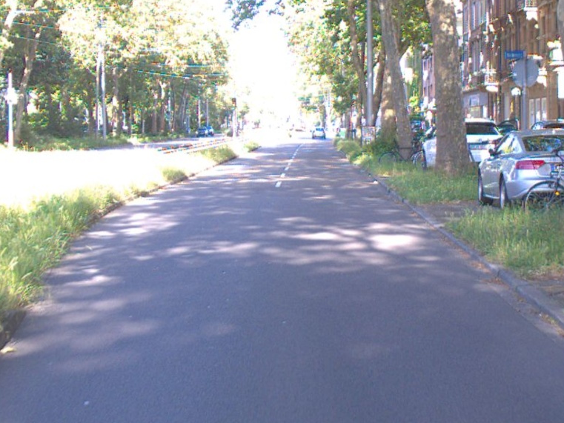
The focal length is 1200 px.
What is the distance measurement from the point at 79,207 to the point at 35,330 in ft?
31.4

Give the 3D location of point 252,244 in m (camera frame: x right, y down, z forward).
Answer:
(-0.38, 0.40, 15.61)

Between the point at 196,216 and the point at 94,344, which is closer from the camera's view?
the point at 94,344

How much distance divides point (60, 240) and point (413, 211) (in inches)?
367

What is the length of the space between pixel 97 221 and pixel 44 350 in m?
11.0

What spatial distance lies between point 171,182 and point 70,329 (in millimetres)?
22705

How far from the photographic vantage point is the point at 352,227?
18.2 metres

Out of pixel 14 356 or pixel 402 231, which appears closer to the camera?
pixel 14 356

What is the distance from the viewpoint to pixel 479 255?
14.0m

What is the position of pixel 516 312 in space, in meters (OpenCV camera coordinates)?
(1.91, 0.79, 9.77)

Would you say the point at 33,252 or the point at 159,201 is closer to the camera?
the point at 33,252

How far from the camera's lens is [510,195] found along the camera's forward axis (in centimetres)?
1953

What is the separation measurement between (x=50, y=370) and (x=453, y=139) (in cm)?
2096

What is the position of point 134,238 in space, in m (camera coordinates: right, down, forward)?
(-2.02, 0.34, 16.57)

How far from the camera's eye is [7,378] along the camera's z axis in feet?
23.6

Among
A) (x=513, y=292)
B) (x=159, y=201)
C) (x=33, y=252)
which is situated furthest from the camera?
(x=159, y=201)

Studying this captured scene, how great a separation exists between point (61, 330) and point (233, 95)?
61.4 meters

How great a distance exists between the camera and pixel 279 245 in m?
15.6

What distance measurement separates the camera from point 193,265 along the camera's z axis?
13101 mm

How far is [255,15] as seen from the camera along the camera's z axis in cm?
6518

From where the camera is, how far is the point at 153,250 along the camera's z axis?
1491cm

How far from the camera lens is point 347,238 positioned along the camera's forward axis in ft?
54.6

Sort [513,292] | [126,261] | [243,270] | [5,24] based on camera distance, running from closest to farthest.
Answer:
[513,292] < [243,270] < [126,261] < [5,24]
